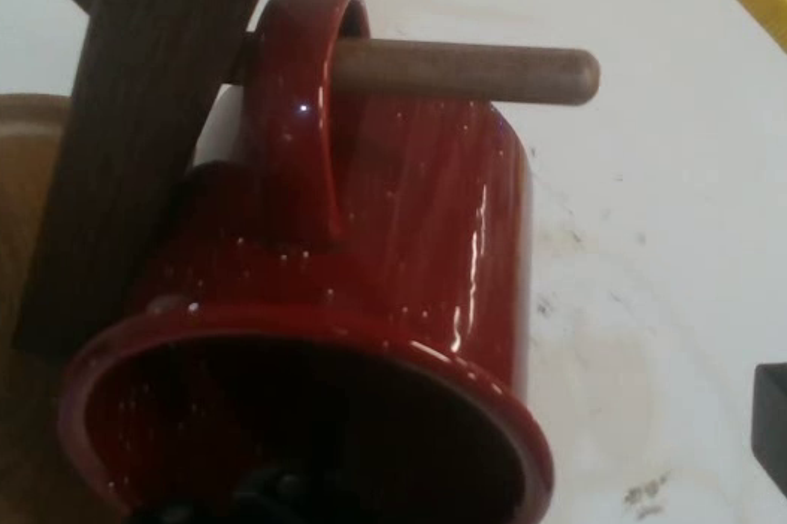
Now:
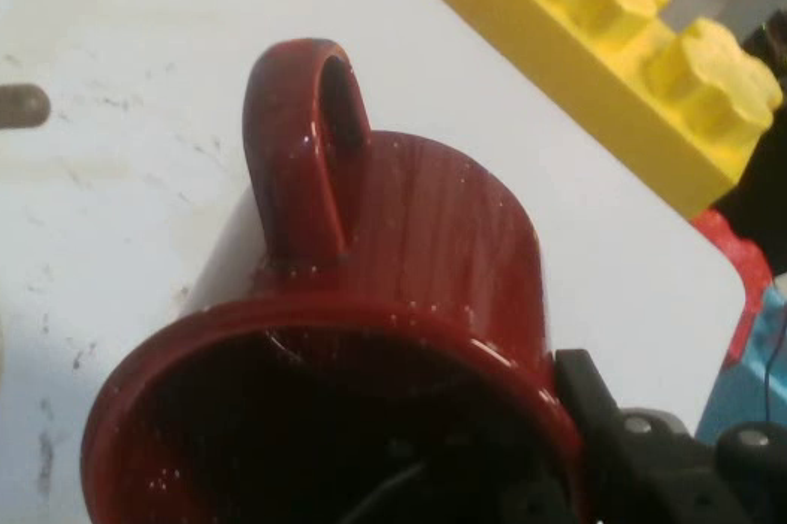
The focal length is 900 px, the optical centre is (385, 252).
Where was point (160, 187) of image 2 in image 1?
hidden
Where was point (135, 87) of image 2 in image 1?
hidden
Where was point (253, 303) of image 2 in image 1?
moved
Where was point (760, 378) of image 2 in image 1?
out of view
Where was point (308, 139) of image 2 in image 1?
moved
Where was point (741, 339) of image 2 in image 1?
out of view
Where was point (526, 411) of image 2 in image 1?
moved
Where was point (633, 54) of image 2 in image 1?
out of view
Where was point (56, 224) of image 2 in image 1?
hidden
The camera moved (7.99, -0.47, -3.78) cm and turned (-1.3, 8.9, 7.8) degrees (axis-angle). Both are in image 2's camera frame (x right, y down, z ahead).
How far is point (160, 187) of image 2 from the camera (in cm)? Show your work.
In image 1: hidden, so can't triangulate
Depth by eye: about 41.5 cm
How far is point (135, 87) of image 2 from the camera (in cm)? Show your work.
In image 1: hidden, so can't triangulate
Depth by eye: about 44.0 cm
